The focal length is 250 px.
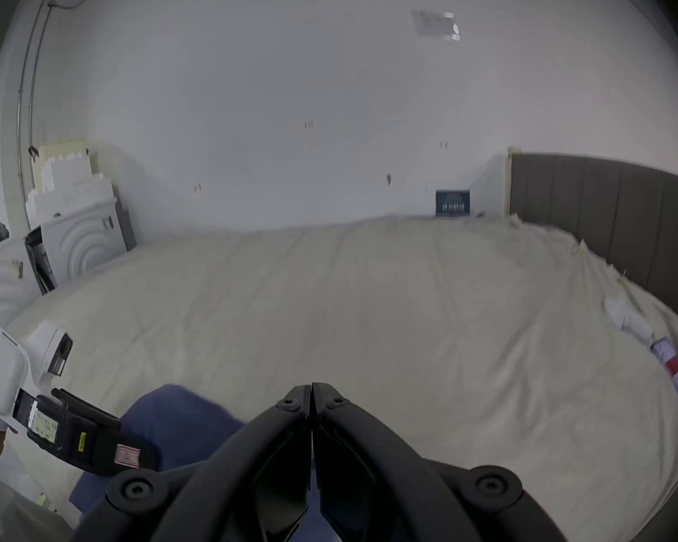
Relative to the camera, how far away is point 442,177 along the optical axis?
1.057m

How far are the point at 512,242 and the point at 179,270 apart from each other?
1021 millimetres

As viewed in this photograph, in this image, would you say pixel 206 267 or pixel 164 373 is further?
pixel 206 267

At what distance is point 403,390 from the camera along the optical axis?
26.6 cm

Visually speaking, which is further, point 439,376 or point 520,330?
point 520,330

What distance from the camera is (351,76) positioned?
904 mm

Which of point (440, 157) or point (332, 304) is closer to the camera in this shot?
point (332, 304)

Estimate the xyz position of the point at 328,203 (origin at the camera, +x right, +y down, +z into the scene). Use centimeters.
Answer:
(-4.5, -31.6, 114.7)

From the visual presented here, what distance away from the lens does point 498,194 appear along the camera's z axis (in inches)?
41.39

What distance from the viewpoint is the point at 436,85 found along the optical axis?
88.6cm

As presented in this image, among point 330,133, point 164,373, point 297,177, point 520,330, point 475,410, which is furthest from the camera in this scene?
point 297,177

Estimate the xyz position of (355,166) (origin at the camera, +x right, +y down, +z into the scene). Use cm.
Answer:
(8.3, -47.4, 107.3)

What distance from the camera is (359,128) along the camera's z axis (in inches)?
39.50

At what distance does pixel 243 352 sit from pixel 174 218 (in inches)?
50.14

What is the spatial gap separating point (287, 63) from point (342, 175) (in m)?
0.616

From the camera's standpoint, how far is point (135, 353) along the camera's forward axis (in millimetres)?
320

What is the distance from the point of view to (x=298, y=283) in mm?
533

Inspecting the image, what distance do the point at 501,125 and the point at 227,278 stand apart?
134.1 cm

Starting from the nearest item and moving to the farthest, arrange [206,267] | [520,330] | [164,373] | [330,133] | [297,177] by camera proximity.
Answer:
[164,373]
[520,330]
[206,267]
[330,133]
[297,177]

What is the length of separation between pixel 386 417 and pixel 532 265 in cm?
51.6

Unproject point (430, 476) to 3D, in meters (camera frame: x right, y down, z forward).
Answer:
(0.024, 0.050, 0.045)

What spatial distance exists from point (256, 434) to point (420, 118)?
1229 millimetres

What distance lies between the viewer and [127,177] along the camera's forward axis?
3.698ft
